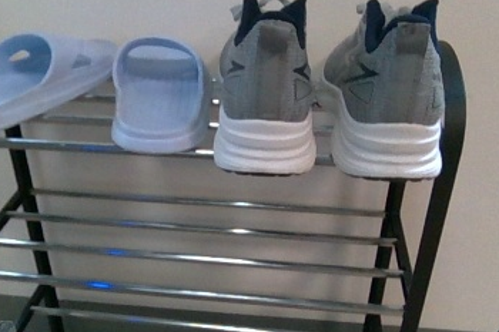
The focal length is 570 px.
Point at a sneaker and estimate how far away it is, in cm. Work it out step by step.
Location: (381, 86)
Edge pixels: (381, 4), (381, 177)
Size in pixels = 177 − 4 = 173 px
True size ≈ 13.3 cm
Depth = focal length × true size ÷ size in pixels = 570 × 13.3 ÷ 173 = 43.8 cm
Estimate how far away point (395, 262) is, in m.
0.76
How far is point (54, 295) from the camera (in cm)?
87.8
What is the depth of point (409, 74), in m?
0.40
